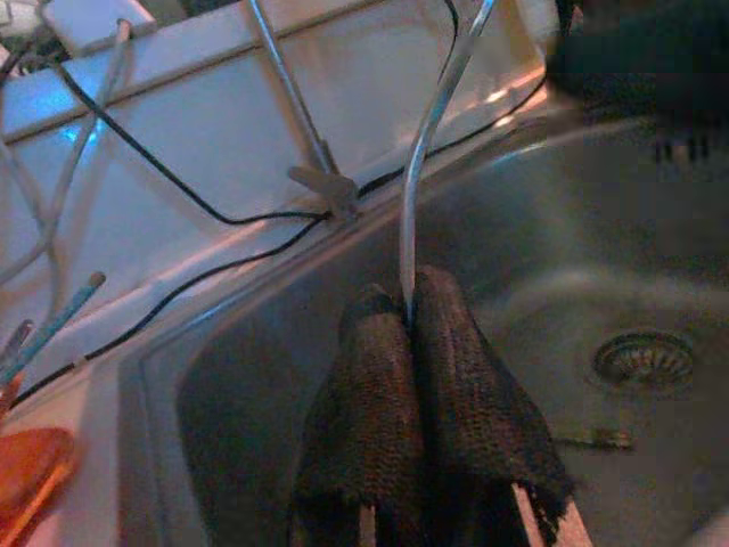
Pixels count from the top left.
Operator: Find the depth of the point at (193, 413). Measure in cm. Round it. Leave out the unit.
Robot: 32
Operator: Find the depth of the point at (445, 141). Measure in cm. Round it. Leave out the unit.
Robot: 60
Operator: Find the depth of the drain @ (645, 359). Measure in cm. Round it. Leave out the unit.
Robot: 43
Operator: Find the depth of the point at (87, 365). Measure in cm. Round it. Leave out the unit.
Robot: 42
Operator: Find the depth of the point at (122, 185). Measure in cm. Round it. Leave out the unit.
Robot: 43
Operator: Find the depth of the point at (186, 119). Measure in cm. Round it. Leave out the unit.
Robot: 45
